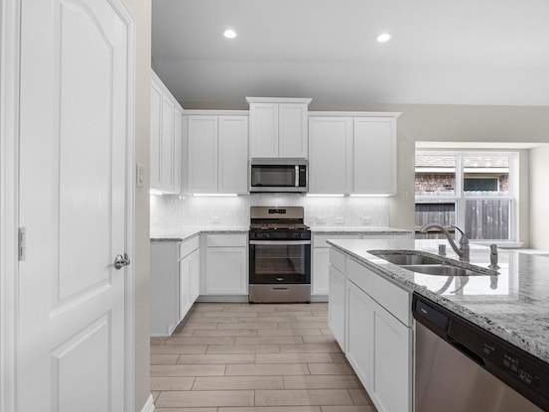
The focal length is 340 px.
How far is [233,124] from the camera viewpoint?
4.33m

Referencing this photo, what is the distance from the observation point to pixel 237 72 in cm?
435

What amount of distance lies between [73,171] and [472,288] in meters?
1.43

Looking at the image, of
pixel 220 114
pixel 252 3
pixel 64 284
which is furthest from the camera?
pixel 220 114

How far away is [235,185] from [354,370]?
2.74m

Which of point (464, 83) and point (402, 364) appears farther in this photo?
point (464, 83)

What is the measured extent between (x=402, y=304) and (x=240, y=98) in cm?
386

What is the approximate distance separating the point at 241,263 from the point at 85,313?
2.87 m

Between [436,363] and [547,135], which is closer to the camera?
[436,363]

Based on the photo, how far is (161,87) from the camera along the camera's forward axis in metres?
3.38

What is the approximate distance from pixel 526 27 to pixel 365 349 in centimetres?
372

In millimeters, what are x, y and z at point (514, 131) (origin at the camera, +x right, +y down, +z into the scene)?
(3377, -1044, 4892)

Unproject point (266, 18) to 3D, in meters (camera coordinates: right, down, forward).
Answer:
(-0.08, -1.82, 3.33)

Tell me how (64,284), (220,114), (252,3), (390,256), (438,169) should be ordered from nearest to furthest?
(64,284)
(390,256)
(252,3)
(220,114)
(438,169)

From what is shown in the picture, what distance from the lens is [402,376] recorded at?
1.42 meters

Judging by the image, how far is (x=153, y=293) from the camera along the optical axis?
2.93 m

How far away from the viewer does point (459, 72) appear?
14.9 feet

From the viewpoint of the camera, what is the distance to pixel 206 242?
3990 millimetres

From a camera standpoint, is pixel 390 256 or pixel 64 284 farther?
pixel 390 256

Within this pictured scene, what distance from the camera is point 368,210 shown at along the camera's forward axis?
4784 mm

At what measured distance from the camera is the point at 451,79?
460 cm

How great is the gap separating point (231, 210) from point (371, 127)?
85.1 inches

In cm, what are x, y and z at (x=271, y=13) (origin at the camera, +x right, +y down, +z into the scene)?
(-3, -182, 324)
